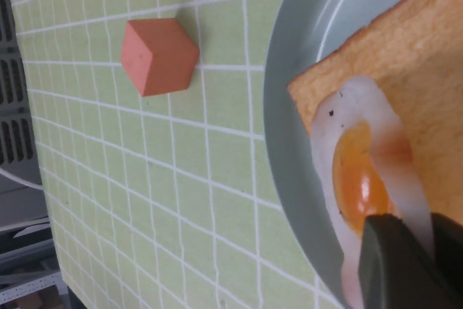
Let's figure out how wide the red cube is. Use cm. 5.4
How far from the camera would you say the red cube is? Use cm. 27.1
